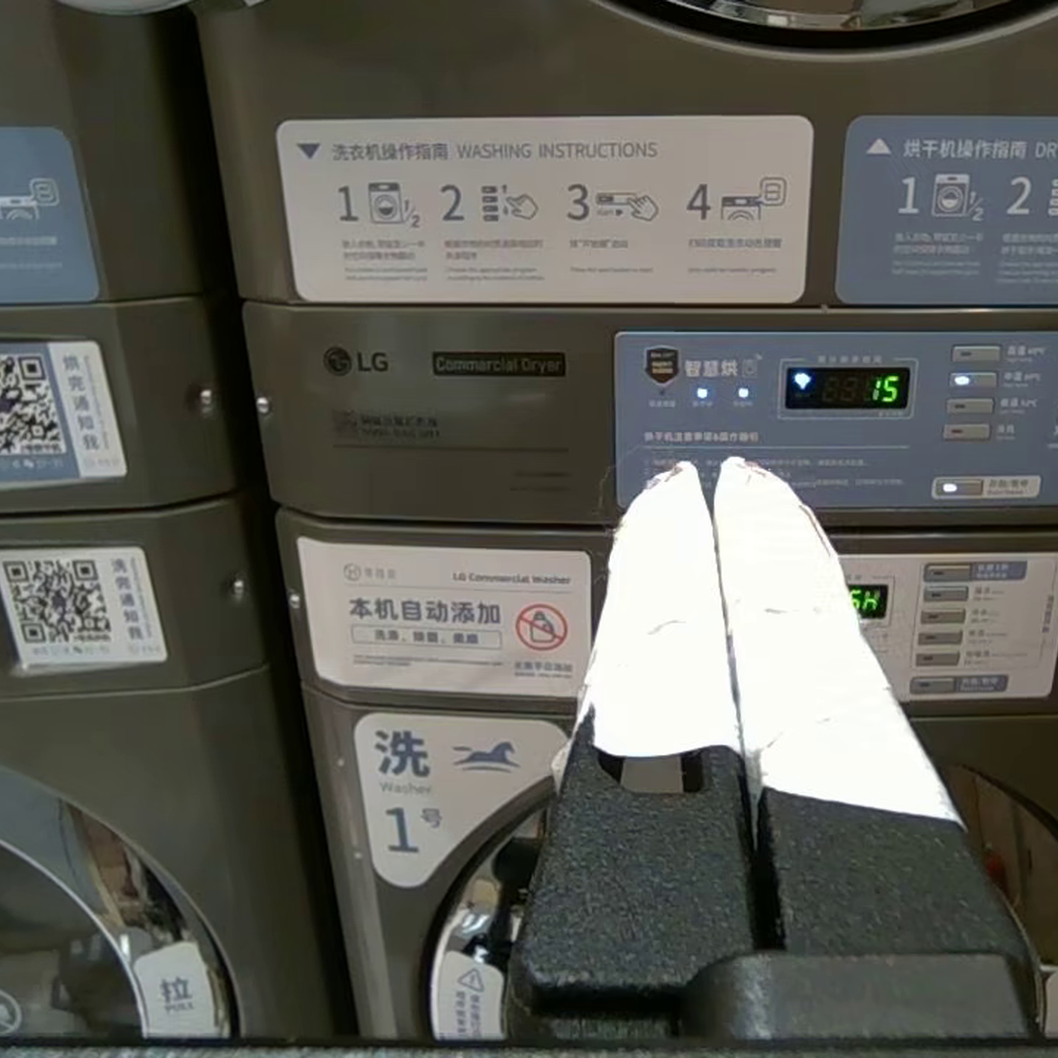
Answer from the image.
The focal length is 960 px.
To fit around the QR label at (x=75, y=589), the fingers should spread 9.6 cm.
